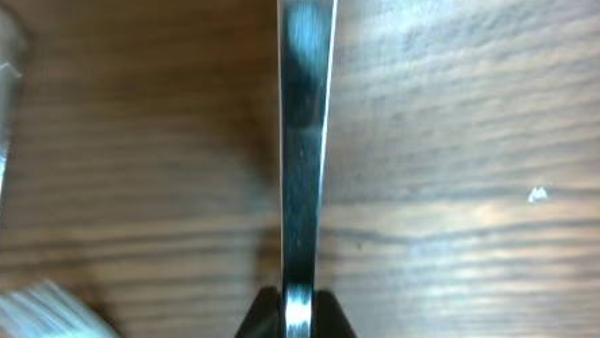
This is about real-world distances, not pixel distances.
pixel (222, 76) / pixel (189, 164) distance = 2.5 cm
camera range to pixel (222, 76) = 10.3 cm
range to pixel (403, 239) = 12.1 cm
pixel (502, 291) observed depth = 12.8 cm
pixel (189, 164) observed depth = 11.2 cm
